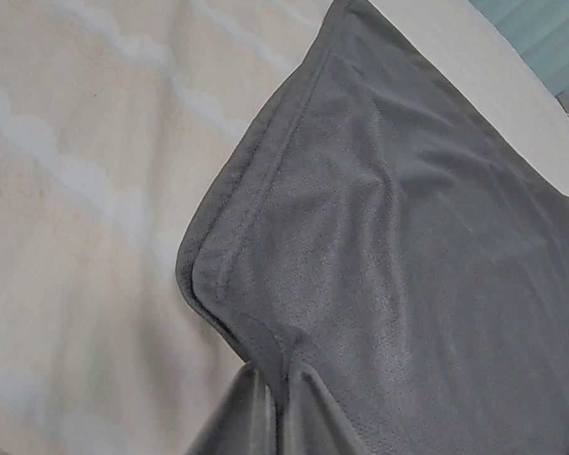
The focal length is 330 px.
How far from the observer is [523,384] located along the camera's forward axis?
0.675 feet

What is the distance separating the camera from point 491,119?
40.7 centimetres

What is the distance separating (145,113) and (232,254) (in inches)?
3.03

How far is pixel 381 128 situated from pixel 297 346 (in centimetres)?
16.0

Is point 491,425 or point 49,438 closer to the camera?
point 49,438

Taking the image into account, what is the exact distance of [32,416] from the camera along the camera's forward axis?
0.085 meters

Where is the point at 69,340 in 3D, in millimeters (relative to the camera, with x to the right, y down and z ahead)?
(-72, 40, 97)

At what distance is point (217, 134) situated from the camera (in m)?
0.159

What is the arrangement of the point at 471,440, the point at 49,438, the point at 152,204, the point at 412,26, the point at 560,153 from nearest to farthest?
the point at 49,438 < the point at 152,204 < the point at 471,440 < the point at 412,26 < the point at 560,153

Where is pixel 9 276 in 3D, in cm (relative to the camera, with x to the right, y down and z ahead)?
(-9.4, 1.9, 9.2)

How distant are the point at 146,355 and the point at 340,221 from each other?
0.361ft

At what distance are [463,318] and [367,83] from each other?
18.2cm

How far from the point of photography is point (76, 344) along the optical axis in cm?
9.7

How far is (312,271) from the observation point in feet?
0.489

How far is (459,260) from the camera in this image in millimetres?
214

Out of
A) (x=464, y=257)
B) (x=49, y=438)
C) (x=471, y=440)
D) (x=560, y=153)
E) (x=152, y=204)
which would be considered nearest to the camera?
(x=49, y=438)

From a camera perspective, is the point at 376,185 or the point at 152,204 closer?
the point at 152,204

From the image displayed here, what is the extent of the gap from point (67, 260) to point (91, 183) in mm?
32

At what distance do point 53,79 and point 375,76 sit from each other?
0.229 metres

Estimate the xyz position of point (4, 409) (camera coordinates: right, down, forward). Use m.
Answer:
(-0.093, 0.063, 0.081)

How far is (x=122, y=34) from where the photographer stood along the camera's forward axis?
147 millimetres

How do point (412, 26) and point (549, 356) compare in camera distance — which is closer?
point (549, 356)

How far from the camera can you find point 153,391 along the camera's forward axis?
10.5 cm
